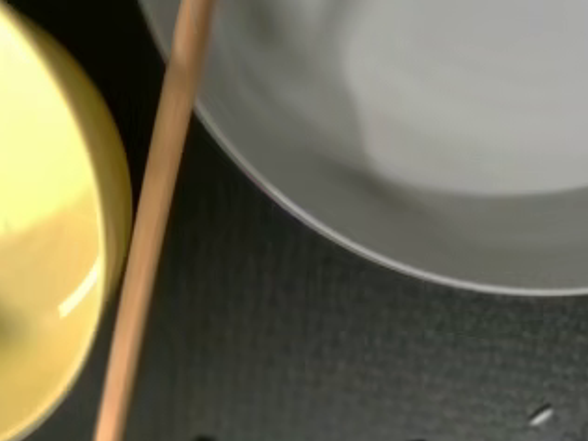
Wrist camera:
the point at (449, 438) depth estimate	17.2 cm
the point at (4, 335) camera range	17.6 cm
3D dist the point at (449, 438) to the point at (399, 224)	6.9 cm
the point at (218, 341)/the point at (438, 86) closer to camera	the point at (438, 86)
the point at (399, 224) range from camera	15.1 cm
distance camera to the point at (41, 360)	16.6 cm
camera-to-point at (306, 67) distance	15.2 cm
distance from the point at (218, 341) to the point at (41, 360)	4.9 cm
